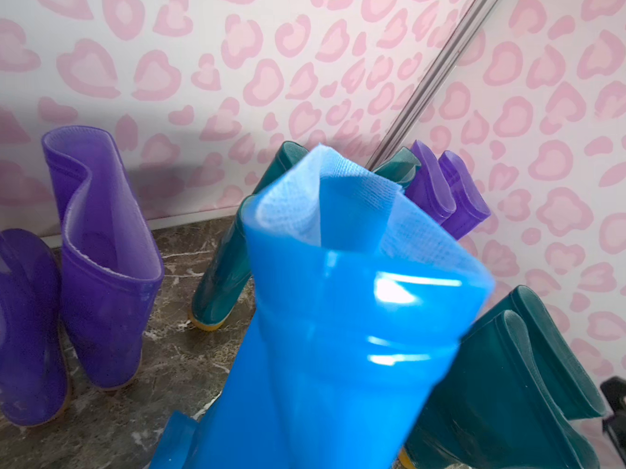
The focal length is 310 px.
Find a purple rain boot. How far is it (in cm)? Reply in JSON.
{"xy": [79, 149], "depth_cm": 25.8}
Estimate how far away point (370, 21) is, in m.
0.515
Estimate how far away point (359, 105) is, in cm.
65.8
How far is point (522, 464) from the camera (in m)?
0.359
